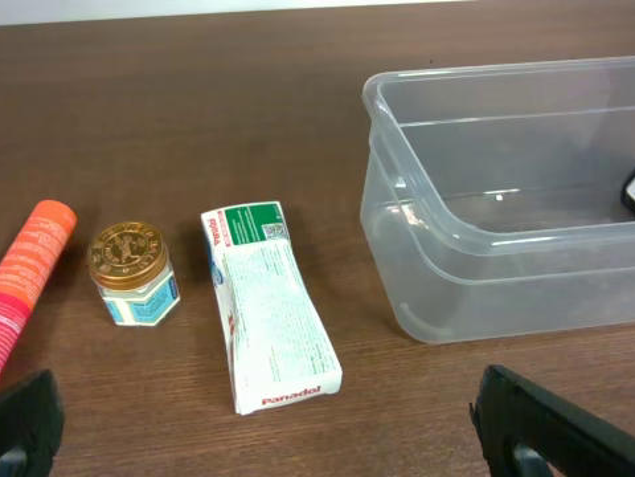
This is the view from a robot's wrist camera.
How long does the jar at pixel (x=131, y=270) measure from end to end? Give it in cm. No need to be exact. Around 6 cm
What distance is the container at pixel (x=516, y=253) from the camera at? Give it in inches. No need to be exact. Around 7 in
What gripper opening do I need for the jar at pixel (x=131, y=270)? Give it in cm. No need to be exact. Around 4 cm
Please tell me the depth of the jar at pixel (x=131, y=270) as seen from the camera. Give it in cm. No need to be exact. Around 22 cm
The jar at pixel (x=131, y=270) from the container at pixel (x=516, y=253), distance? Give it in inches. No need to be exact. Around 7 in
